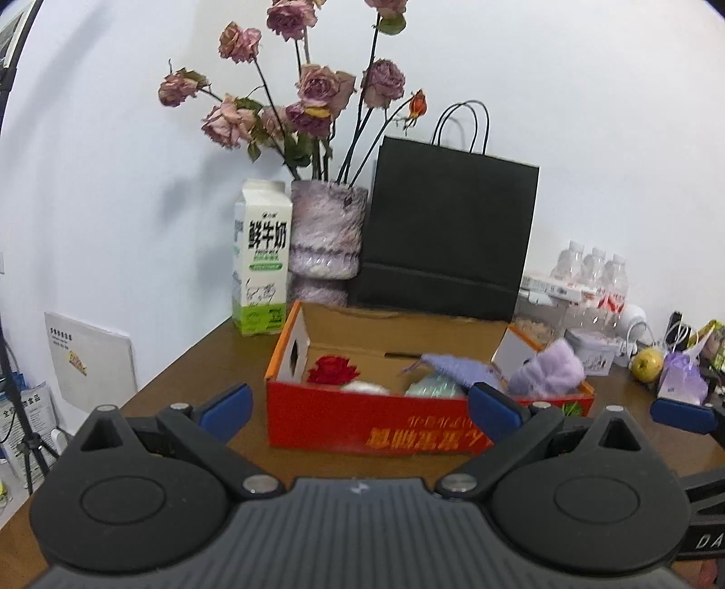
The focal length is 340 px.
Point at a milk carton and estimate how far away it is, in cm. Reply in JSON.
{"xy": [260, 267], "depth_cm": 47.6}
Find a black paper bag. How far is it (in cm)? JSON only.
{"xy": [447, 236], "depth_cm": 49.3}
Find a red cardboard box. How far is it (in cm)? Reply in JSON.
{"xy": [362, 421], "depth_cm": 26.4}
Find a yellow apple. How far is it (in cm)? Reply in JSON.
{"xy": [647, 364], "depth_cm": 45.6}
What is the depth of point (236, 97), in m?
0.359
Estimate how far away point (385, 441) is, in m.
0.273
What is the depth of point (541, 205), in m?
0.569
